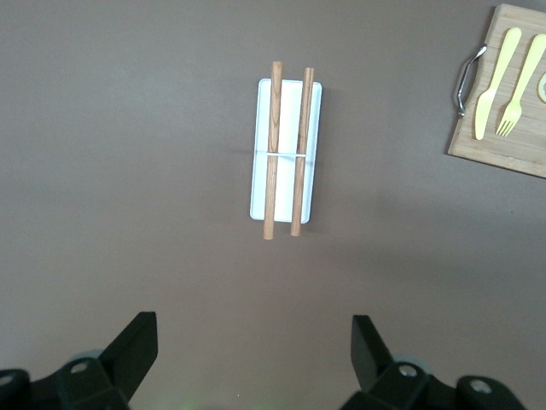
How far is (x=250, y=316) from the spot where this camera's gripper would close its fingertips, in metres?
0.491

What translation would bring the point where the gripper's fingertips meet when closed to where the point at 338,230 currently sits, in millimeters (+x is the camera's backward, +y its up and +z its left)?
(-432, 23, -123)

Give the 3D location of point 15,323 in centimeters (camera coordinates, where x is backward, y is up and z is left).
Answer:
(-65.3, -22.8, 51.7)

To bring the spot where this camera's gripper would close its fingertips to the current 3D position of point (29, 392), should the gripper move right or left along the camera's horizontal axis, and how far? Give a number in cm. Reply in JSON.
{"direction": "left", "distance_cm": 6.5}

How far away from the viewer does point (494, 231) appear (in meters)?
0.585

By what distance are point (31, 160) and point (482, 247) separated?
0.829 meters

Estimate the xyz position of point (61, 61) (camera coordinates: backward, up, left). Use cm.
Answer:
(-56.1, 25.1, 36.6)

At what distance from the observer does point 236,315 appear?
633 mm

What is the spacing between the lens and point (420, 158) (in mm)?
569

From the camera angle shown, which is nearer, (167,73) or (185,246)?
(167,73)

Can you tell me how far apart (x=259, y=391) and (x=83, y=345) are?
0.366 meters

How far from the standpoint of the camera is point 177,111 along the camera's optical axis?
0.569 meters

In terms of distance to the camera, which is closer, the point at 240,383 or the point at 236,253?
the point at 236,253

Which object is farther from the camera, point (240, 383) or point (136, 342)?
point (240, 383)

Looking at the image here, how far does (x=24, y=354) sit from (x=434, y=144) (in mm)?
885

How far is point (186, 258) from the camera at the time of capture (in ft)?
2.022

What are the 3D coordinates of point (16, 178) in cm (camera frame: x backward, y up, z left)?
(-60.0, 5.4, 47.4)

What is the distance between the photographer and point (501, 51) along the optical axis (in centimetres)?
51.7

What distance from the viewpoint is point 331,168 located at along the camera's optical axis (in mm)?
577

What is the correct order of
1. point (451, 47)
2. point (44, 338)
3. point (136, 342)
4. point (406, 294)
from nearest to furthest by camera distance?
point (136, 342) < point (451, 47) < point (406, 294) < point (44, 338)

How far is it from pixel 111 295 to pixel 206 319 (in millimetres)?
190

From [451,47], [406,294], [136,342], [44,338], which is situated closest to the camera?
[136,342]

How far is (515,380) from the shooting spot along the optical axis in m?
0.633

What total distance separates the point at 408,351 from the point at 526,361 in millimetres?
224

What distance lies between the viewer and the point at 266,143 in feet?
1.852

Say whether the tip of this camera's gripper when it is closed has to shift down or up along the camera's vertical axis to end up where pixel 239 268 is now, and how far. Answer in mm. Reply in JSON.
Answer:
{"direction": "down", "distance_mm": 49}

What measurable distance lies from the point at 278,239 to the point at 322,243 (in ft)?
0.265
